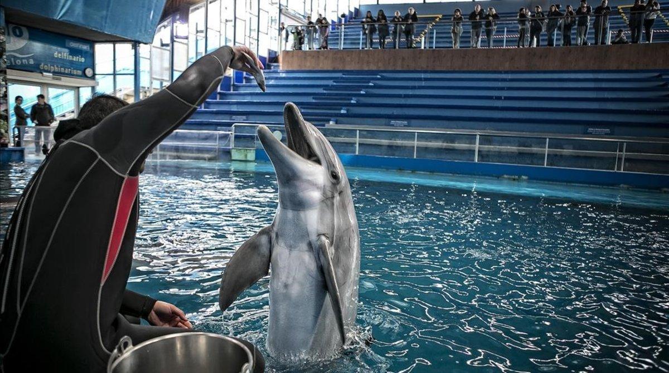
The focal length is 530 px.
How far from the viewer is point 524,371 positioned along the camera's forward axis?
2.61 m

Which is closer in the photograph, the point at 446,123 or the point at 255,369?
the point at 255,369

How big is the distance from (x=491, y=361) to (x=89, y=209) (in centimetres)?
212

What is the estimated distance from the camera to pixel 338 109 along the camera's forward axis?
17.2 meters

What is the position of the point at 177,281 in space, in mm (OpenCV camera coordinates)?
(-1147, 694, 3840)

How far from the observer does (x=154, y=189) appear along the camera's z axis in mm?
8344

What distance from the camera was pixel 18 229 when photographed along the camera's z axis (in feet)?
4.86

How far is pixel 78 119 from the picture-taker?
170 centimetres

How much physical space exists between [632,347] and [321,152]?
2.14 meters

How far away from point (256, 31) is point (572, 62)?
13.0 metres

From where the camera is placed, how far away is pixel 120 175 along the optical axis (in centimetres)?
151

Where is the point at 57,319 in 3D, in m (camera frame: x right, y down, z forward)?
(-0.79, 0.38, 1.50)

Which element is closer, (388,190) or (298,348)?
(298,348)

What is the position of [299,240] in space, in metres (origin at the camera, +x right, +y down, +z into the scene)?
(-0.15, 0.22, 2.20)

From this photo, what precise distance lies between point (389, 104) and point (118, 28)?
8.18 m

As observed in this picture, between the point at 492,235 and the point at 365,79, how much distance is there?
1391 cm

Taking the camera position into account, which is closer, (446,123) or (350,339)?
(350,339)

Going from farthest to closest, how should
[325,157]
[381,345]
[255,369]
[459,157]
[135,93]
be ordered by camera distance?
[135,93] → [459,157] → [381,345] → [325,157] → [255,369]

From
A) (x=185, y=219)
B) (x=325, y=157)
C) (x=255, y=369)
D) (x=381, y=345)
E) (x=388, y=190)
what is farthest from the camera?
(x=388, y=190)

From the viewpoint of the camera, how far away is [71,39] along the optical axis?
1526cm

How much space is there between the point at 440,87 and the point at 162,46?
10.4 m

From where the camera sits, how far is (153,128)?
154cm

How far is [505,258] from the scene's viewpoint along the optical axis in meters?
4.87
